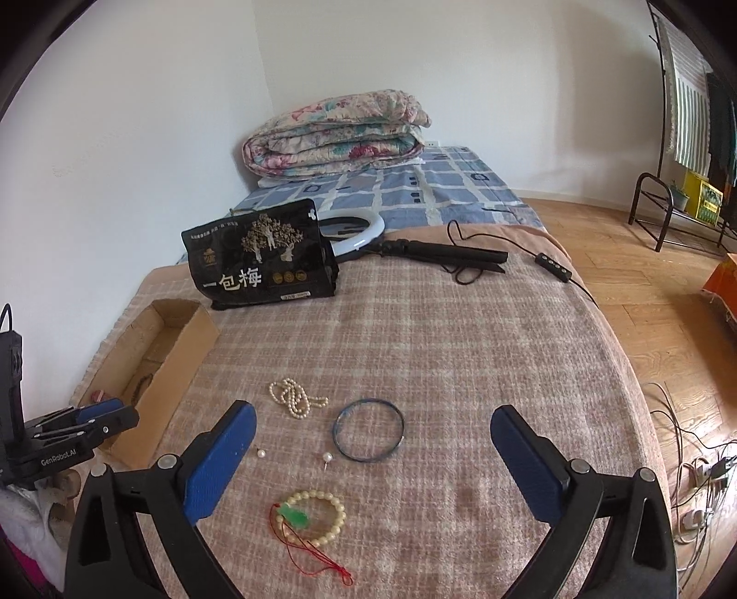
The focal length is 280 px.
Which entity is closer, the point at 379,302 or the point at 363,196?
the point at 379,302

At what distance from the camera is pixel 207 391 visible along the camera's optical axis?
320mm

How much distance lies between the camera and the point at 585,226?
44.18 inches

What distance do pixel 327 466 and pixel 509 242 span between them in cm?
46.4

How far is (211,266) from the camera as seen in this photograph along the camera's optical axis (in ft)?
1.296

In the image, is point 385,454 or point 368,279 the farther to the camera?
point 368,279

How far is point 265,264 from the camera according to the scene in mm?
395

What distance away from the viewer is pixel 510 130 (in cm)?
114.7

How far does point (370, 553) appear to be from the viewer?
0.175 m

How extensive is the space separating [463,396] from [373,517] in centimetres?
14.6

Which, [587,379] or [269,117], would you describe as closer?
[587,379]

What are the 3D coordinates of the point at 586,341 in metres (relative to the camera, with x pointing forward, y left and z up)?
(0.281, -0.271, -0.026)

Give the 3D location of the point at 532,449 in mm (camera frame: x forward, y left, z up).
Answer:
(71, -50, -40)

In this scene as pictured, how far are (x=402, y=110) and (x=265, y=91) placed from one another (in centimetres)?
86.5

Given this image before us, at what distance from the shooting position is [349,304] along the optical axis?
0.401 m

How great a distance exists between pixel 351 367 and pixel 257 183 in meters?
1.071

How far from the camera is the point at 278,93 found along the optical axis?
1.107m
